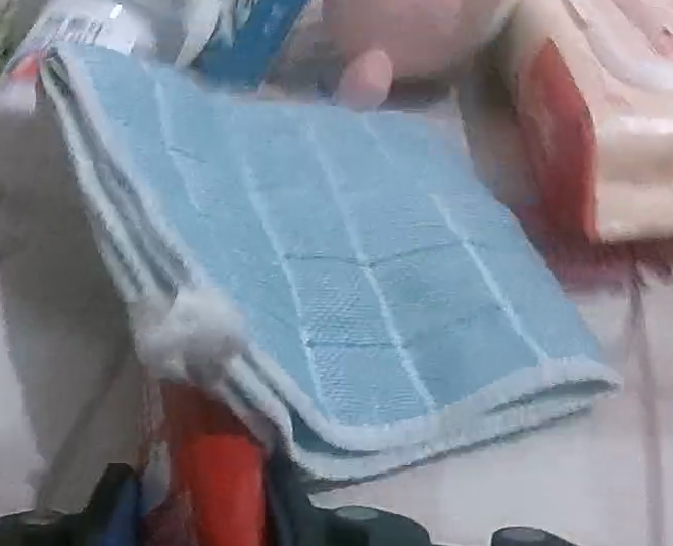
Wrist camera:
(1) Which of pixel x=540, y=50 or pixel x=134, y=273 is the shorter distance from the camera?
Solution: Pretty sure it's pixel x=134, y=273.
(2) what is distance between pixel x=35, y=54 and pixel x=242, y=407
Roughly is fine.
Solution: The distance is about 18 cm.
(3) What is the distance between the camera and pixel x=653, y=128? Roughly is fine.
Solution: The depth is 26 cm.
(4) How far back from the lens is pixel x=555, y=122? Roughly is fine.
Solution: Around 27 cm.
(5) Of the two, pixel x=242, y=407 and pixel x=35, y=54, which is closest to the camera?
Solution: That's pixel x=242, y=407.
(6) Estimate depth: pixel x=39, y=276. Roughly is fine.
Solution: 24 cm, roughly.
